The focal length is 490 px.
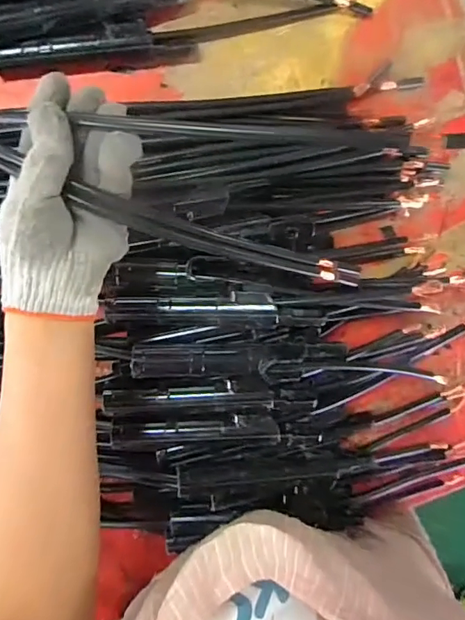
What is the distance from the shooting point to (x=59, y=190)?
0.318 meters

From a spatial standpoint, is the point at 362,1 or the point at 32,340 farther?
the point at 362,1

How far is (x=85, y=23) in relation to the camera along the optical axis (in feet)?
1.428

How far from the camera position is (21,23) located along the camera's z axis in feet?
1.379

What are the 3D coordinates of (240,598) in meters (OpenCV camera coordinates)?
(0.004, 0.161, 0.290)

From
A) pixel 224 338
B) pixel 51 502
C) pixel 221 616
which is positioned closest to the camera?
pixel 221 616

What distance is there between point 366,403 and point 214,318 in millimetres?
247

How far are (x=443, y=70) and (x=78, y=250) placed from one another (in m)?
0.430

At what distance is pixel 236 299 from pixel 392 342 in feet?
0.588

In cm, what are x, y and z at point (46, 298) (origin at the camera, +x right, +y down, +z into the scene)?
(-12.2, -0.8, 32.2)

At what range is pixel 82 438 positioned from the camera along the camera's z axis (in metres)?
0.343

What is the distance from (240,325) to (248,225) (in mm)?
93

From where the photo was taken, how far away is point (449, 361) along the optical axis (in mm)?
582

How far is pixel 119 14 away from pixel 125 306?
0.897ft

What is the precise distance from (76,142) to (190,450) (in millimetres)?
307

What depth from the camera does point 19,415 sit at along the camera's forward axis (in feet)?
1.086

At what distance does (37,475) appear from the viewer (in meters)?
0.329

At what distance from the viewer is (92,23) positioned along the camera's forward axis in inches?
17.23

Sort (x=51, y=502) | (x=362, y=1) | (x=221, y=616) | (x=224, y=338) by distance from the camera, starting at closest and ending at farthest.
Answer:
(x=221, y=616)
(x=51, y=502)
(x=224, y=338)
(x=362, y=1)

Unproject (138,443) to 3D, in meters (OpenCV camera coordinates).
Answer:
(-0.088, 0.124, 0.468)

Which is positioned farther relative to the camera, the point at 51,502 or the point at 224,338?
the point at 224,338

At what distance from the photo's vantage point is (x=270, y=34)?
481 mm

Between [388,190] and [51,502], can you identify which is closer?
[51,502]
